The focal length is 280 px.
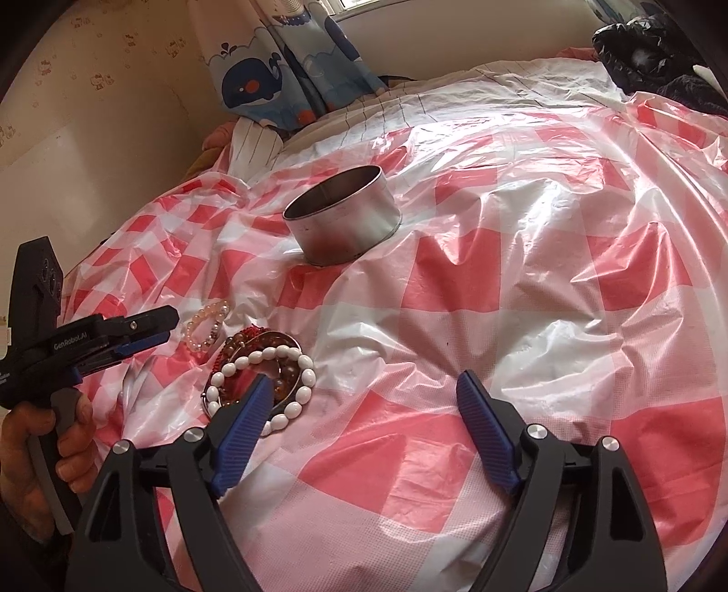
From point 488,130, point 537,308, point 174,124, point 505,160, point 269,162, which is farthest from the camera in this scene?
point 174,124

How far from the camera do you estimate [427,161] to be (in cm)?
27.9

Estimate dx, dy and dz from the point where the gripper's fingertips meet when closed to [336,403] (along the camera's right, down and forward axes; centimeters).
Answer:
(-1.5, 1.1, 0.0)

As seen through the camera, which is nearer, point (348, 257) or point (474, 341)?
point (474, 341)

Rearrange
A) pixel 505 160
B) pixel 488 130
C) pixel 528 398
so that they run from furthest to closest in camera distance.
pixel 488 130
pixel 505 160
pixel 528 398

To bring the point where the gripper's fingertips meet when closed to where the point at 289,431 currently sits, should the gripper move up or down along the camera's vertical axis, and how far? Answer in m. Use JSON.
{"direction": "down", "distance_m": 0.027}

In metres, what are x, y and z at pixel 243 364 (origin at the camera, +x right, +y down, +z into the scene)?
(-0.078, 0.037, 0.163)

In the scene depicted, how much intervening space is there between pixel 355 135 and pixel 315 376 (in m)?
0.64

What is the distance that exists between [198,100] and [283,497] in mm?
1468

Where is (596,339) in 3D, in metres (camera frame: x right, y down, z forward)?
(0.101, 0.015, 0.091)

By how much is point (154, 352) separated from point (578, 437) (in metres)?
0.33

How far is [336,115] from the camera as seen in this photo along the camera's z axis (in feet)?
2.44

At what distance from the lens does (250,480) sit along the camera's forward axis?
0.10m

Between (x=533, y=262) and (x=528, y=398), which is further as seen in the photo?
(x=533, y=262)

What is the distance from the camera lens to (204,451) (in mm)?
66

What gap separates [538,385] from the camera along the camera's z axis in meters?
0.09

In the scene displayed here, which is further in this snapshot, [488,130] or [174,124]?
[174,124]

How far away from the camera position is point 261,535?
7.2 centimetres

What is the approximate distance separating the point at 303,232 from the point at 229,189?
478 mm

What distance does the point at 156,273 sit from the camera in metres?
0.39

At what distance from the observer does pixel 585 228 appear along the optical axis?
0.12 meters

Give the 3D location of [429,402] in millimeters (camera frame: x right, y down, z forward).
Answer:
(26, 40, 108)

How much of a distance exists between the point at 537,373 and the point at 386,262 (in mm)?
113

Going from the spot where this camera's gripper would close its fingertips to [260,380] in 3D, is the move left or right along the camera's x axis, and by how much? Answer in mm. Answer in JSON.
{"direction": "left", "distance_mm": 45}

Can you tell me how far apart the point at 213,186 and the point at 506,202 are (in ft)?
2.07

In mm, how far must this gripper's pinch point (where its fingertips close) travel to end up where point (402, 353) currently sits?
25

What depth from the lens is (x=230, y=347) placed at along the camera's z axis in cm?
18.0
